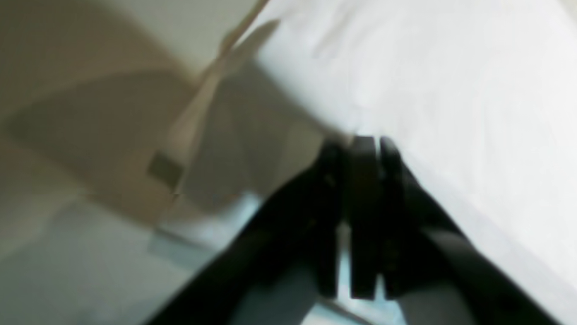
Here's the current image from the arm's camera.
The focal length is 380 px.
Checking: how far is the fabric @ <496, 100> from my camera right now?
Looks like 26.9cm.

Length of the straight line joining the fabric @ <496, 100> and the spot at <483, 50>?
My estimate is 4.1cm.

Range to the spot at <166, 191>?
14.9cm, roughly.

Which object lies further away from the lens, the spot at <442, 80> or the spot at <514, 114>?
Looks like the spot at <514, 114>.

What's the as-the-crow-flies distance from the spot at <162, 270> to the spot at <559, 241>?
Best guess: 27.6cm.

The spot at <346, 20> — depth?
About 21.0cm.

